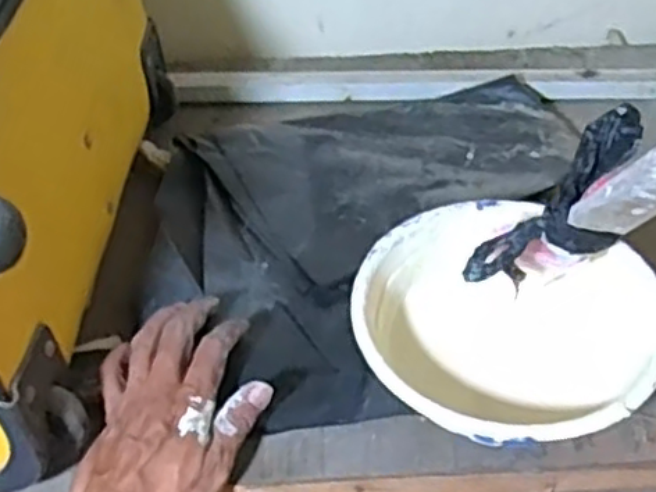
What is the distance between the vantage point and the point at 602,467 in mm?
527

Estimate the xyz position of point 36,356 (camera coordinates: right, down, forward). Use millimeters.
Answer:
(-166, 63, 498)

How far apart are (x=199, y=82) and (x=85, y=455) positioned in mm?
383

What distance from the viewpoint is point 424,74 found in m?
0.821

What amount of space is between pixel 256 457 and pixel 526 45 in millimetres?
544

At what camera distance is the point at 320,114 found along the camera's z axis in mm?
800

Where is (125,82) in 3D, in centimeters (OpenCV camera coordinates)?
(-15.4, -12.4, 66.2)

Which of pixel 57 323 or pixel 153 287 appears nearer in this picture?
pixel 57 323

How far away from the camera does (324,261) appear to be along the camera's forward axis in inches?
25.81

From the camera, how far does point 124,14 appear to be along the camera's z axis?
67.3cm

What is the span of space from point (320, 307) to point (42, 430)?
215 mm

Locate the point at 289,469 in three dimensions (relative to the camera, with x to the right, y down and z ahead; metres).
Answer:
(-0.024, 0.138, 0.536)

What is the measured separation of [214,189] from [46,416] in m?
0.248

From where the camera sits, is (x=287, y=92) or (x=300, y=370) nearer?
(x=300, y=370)

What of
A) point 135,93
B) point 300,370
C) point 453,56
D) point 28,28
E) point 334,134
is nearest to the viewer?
point 28,28

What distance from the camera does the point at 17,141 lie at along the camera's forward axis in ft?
1.599

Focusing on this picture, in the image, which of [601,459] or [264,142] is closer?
[601,459]

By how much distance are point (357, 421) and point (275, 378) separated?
0.061 metres

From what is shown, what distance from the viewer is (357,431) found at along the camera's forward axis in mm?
550

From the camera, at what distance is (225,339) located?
551 mm

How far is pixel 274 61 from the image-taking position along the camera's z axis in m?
0.882

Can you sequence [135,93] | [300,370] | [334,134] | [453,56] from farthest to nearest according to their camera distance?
[453,56] → [334,134] → [135,93] → [300,370]

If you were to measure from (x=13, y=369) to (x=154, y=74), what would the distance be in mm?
352
